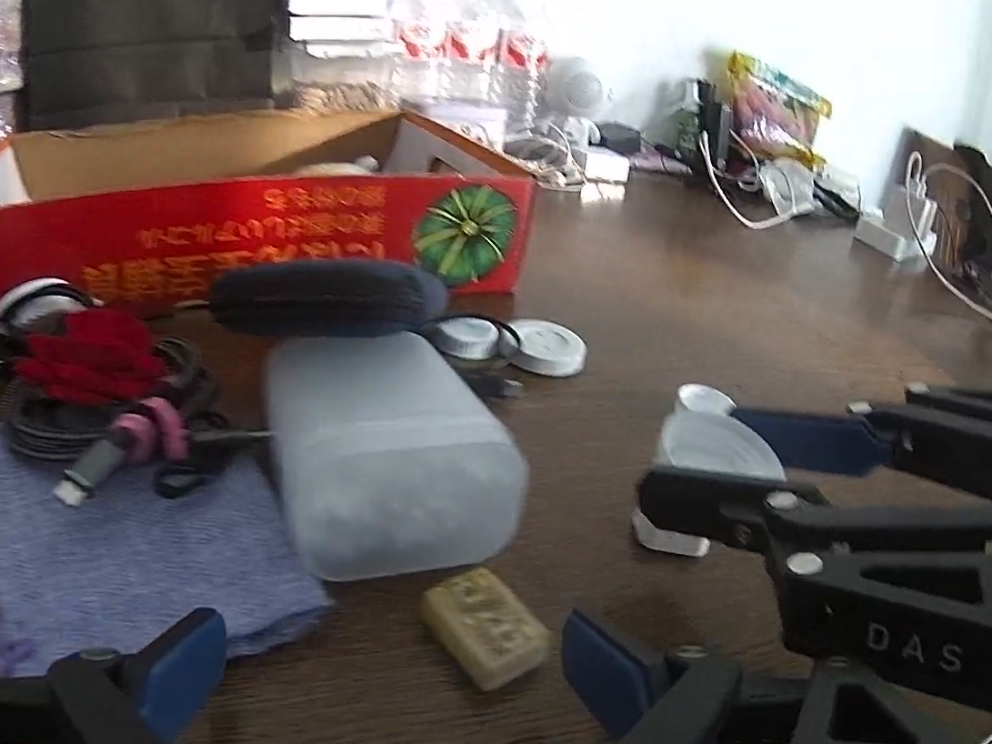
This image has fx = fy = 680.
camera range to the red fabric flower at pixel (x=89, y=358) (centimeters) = 22.6
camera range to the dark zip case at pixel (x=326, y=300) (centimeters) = 20.8
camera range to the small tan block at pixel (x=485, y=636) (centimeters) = 17.4
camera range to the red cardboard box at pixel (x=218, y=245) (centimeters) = 31.3
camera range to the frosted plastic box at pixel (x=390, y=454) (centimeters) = 17.6
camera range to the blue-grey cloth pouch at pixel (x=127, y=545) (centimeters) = 19.6
